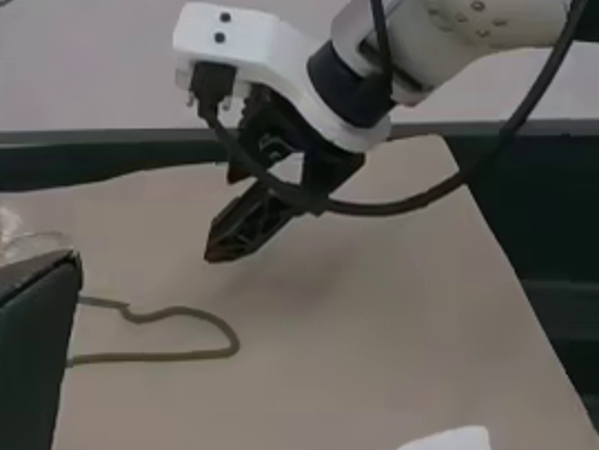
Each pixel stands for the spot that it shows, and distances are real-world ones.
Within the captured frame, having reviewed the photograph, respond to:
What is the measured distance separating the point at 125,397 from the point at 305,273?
5.59 inches

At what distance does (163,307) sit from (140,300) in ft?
0.057

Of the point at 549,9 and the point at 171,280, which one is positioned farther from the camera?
the point at 171,280

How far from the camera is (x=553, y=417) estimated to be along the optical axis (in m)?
0.393

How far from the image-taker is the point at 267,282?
0.530 meters

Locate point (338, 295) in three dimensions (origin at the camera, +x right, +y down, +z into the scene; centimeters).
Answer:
(2.1, 4.1, 50.9)

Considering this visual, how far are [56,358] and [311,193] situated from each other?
1.127ft

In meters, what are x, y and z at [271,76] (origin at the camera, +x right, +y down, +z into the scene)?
(-0.013, -0.067, 0.393)

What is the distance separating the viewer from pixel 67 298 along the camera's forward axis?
0.333 feet

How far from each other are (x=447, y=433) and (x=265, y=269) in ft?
0.694

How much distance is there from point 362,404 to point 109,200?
0.318 m

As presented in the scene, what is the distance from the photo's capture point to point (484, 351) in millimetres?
444

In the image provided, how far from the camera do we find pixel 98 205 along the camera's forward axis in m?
0.661

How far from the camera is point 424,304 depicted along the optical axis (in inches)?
19.24

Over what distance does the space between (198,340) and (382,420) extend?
0.415 feet

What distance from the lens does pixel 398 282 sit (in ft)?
1.682

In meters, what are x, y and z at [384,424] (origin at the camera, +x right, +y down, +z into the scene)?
(0.039, 0.093, 0.404)

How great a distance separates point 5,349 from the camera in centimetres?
7.9

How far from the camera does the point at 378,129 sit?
0.419 meters
